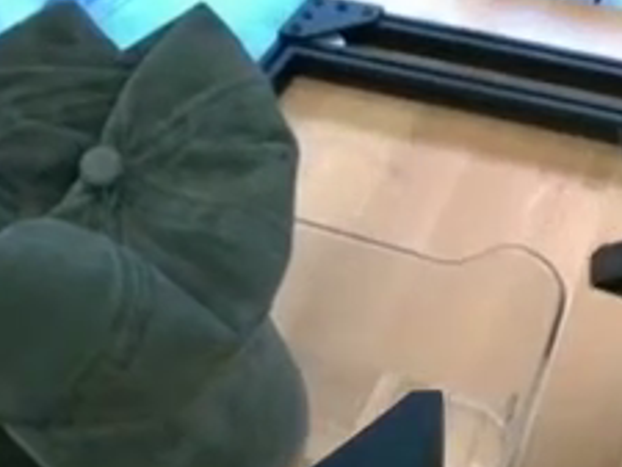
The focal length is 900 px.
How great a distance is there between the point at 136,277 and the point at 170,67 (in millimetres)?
108

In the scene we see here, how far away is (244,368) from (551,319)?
19.8cm

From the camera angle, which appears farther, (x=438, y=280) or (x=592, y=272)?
(x=438, y=280)

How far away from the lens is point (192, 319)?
0.329 m

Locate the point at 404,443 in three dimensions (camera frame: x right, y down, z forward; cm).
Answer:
(1.0, 2.1, 8.9)

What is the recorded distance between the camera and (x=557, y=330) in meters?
0.485

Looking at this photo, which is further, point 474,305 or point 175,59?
point 474,305

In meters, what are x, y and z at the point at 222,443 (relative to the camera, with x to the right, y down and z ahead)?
(-0.035, 0.088, 0.382)

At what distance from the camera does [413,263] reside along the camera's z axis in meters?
0.531

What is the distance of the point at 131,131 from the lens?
39.0 centimetres

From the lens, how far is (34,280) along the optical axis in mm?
303

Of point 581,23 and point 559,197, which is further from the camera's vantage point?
point 581,23

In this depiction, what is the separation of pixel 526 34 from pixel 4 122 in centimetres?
42.9

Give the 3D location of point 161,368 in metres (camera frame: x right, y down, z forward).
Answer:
(-0.051, 0.048, 0.326)

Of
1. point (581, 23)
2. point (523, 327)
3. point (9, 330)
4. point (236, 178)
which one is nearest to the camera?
point (9, 330)

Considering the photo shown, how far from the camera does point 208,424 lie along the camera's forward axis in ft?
1.212

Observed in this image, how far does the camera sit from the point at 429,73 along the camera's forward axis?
0.644 meters

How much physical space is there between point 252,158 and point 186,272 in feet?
0.182

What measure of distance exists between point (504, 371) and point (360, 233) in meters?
0.135

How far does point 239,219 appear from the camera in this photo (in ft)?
1.176

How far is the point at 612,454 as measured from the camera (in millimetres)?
423

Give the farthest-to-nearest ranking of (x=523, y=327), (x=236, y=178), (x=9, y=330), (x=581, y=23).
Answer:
(x=581, y=23) → (x=523, y=327) → (x=236, y=178) → (x=9, y=330)

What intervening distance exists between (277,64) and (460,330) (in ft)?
0.880
